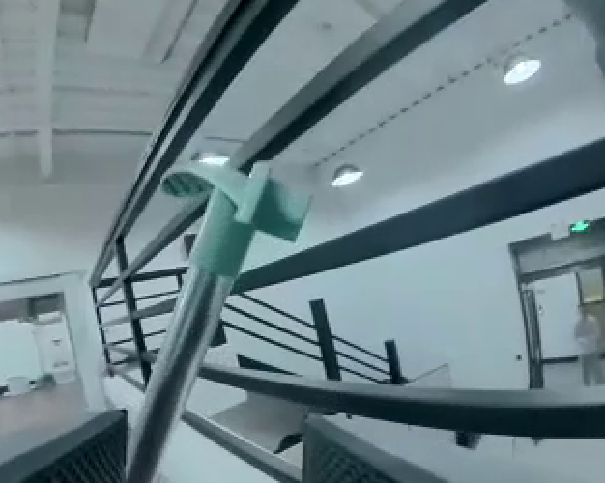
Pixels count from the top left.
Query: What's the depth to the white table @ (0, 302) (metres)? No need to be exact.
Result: 0.5 m
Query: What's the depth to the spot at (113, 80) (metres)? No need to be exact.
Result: 2.3 m
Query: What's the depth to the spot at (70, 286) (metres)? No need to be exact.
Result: 0.7 m
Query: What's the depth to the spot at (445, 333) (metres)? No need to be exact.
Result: 4.8 m
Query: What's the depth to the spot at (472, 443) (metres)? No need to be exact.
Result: 3.3 m
